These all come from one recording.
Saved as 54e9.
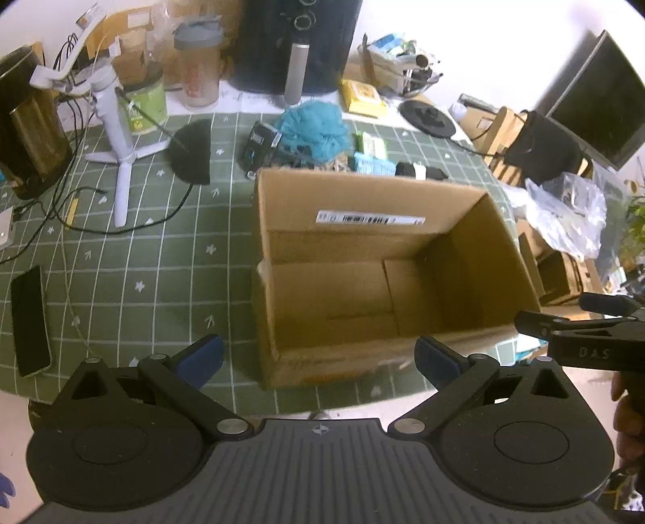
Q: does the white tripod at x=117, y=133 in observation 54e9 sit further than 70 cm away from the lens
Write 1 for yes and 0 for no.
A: 0
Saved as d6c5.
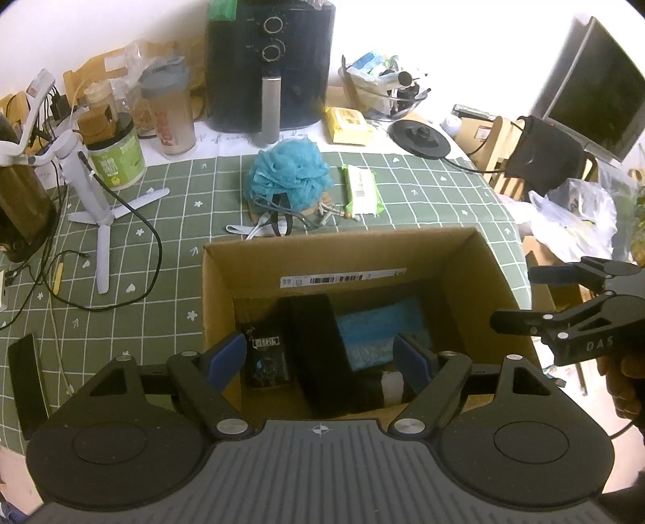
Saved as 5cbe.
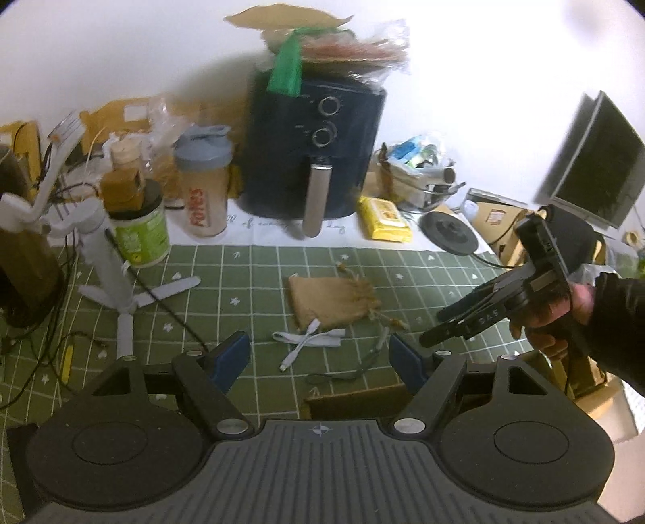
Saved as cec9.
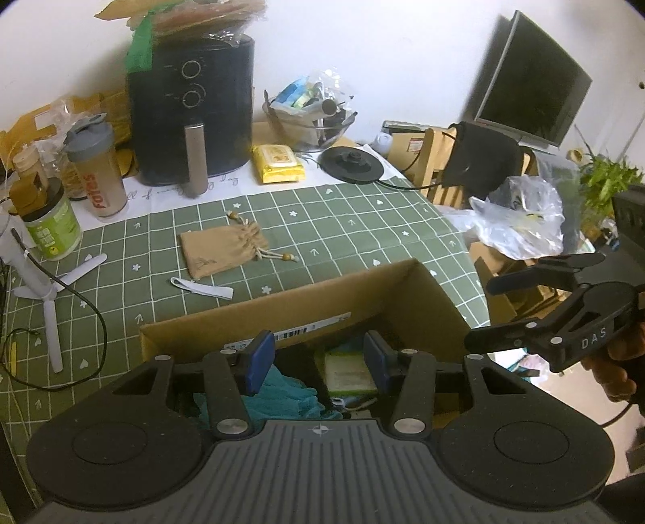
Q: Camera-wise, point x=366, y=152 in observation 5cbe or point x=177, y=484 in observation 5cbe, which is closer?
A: point x=177, y=484 in observation 5cbe
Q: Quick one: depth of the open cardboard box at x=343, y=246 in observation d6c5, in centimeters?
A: 25.9
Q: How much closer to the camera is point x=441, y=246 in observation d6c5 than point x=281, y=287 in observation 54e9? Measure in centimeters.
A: 8.6
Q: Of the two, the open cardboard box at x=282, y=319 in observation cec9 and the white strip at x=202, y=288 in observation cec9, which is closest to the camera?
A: open cardboard box
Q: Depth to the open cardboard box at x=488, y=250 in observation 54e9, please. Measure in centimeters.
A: 30.7
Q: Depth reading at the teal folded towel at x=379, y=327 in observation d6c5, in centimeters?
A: 36.4
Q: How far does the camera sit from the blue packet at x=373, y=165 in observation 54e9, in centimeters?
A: 49.4
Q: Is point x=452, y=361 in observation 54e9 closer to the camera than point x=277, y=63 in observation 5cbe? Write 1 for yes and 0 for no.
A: 1
